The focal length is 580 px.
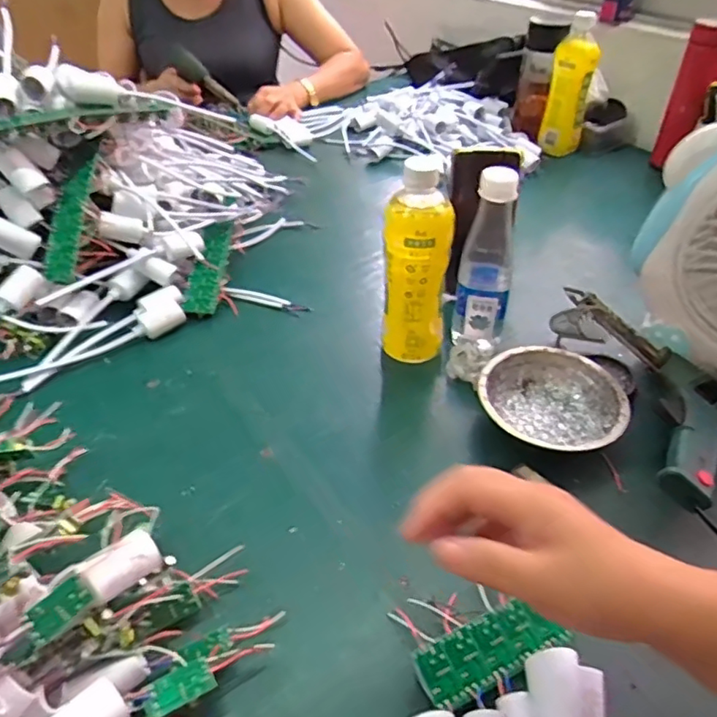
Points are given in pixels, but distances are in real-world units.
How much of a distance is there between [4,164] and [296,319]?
0.339 meters

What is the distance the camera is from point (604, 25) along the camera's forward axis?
1.057 meters

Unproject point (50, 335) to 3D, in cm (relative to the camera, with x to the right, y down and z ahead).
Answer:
(-33.6, -2.6, 63.4)

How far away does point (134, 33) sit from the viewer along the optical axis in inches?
48.41

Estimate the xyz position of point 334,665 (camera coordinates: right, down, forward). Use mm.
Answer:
(-16, 203, 386)

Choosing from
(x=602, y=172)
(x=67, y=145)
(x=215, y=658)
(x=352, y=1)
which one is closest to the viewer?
(x=215, y=658)

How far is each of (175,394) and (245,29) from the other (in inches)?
38.15

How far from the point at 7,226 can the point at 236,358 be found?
0.279 metres

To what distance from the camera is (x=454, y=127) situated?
40.24 inches

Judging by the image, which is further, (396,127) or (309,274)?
(396,127)

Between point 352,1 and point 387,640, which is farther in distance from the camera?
point 352,1

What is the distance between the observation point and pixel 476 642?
1.252ft

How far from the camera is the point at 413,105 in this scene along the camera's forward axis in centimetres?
109.9

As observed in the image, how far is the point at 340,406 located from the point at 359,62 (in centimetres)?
102.3

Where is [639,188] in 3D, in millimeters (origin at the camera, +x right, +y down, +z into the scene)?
(486, -295, 984)

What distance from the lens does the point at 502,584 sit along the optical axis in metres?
0.276

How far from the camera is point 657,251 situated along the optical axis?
1.820 ft

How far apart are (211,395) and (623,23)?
0.993 m

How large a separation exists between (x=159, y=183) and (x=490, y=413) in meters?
0.486

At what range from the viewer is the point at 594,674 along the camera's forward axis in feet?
1.139

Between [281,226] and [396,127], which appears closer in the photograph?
[281,226]

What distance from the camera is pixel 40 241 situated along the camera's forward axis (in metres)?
0.633

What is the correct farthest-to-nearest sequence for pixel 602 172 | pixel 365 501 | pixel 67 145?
pixel 602 172 → pixel 67 145 → pixel 365 501
